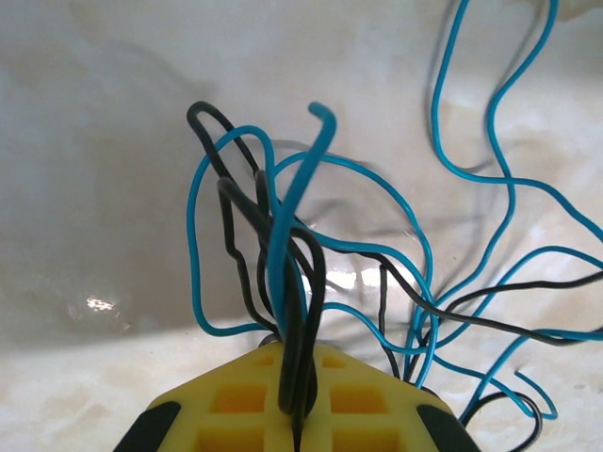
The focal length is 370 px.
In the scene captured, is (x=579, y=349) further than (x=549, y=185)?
Yes

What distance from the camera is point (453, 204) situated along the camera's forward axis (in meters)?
0.11

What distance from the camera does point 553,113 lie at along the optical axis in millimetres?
112

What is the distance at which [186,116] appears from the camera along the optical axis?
87 mm

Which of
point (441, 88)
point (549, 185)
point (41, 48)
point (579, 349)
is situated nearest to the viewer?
point (41, 48)

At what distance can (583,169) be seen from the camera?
0.12m

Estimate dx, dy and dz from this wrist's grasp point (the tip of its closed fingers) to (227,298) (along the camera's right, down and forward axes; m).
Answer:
(-0.020, -0.014, 0.011)

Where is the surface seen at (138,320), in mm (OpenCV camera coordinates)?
(-43, 25, 100)

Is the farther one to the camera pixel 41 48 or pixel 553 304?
pixel 553 304

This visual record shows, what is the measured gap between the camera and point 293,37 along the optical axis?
3.43 inches

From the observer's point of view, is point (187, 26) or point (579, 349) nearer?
point (187, 26)

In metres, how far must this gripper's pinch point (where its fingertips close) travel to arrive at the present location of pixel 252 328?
0.02

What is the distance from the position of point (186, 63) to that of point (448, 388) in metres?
0.14

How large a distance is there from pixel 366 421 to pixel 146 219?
0.07m

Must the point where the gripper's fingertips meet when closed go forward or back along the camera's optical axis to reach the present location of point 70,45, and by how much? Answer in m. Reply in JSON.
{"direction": "back", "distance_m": 0.017}

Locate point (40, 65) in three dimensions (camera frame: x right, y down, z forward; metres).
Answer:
(-0.053, -0.034, 0.077)

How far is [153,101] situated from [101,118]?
12 millimetres

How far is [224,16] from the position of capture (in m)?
0.08

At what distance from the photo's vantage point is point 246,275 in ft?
0.34

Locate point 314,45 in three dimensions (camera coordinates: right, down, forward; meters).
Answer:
(0.005, -0.044, 0.089)

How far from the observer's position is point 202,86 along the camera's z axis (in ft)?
0.28

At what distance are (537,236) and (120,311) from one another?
134mm

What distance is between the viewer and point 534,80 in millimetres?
106

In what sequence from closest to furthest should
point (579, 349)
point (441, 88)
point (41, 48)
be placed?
1. point (41, 48)
2. point (441, 88)
3. point (579, 349)

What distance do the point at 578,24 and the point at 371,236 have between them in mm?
83

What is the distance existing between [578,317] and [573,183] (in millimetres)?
58

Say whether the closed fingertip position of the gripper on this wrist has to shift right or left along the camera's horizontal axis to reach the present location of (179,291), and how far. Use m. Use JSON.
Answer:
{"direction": "left", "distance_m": 0.032}
